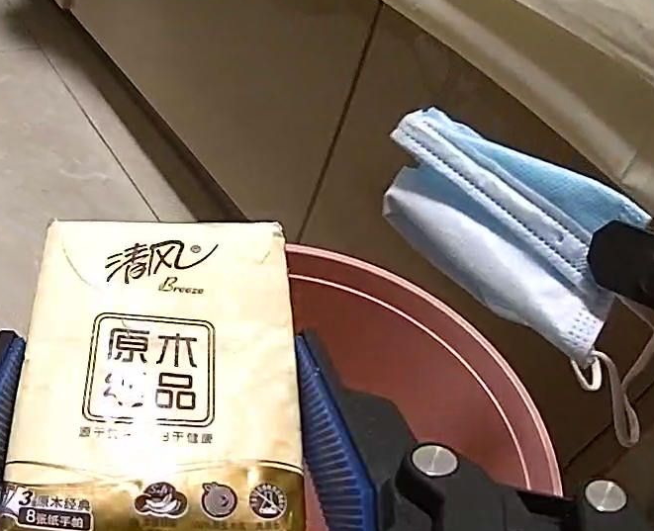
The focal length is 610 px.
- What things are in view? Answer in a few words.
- tissue pack, face mask, pink bucket, gripper, tiled floor
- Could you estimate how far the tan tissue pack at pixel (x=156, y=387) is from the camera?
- about 102 mm
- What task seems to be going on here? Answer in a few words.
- throwing items into a bin
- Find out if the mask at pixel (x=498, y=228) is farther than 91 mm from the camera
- yep
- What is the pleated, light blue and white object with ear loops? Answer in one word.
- mask
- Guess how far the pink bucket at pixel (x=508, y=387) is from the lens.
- about 309 mm
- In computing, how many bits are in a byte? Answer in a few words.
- eight bits
